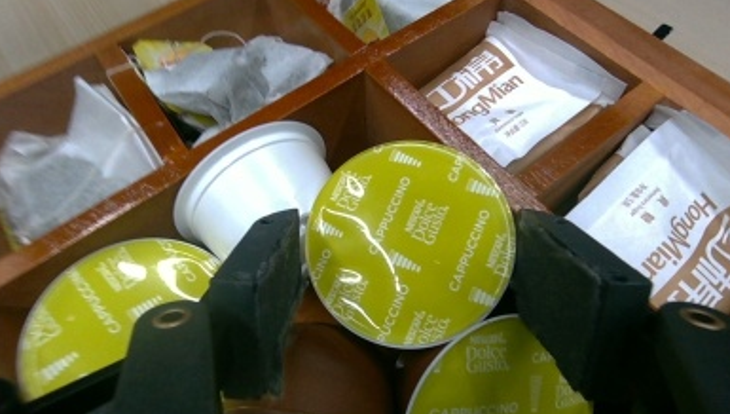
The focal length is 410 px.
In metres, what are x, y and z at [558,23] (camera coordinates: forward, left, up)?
(0.135, -0.064, 0.060)

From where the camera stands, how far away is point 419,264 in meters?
0.101

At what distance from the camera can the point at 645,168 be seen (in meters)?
0.118

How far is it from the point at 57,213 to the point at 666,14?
280 mm

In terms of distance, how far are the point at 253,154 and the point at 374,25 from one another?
0.074 m

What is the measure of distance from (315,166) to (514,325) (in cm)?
6.8

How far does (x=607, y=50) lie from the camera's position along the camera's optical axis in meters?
0.128

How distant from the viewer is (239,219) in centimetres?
11.1

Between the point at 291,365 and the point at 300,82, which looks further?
the point at 300,82

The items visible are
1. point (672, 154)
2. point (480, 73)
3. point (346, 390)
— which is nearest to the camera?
point (346, 390)

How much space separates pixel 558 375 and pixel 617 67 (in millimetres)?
94

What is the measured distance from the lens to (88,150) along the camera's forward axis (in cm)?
13.8

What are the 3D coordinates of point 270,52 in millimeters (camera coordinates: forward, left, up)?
(141, 32, 53)

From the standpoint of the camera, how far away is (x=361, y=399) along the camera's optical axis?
92 millimetres

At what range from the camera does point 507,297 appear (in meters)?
0.101

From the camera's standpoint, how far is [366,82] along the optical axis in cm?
13.0

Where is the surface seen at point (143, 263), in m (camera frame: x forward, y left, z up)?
(0.113, 0.061, -0.015)

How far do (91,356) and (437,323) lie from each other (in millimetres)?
84

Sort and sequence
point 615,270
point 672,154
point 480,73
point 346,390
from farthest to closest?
1. point 480,73
2. point 672,154
3. point 346,390
4. point 615,270

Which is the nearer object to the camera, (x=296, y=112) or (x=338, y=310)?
(x=338, y=310)

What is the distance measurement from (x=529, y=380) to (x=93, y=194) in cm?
13.4

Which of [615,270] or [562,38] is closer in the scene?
[615,270]

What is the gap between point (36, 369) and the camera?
98mm
